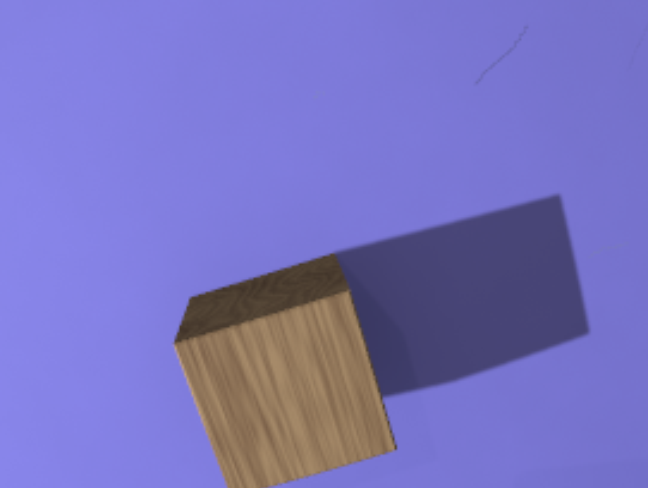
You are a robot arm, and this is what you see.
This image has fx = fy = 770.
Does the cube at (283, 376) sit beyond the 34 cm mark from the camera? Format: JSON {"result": false}
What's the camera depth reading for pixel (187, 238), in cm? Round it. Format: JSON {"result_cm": 23}
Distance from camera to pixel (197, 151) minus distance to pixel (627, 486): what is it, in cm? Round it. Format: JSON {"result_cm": -3}
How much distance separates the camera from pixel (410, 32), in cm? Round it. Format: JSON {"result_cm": 22}
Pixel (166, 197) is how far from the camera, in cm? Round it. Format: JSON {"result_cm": 22}
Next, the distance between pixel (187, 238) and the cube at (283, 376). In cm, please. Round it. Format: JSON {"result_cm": 6}
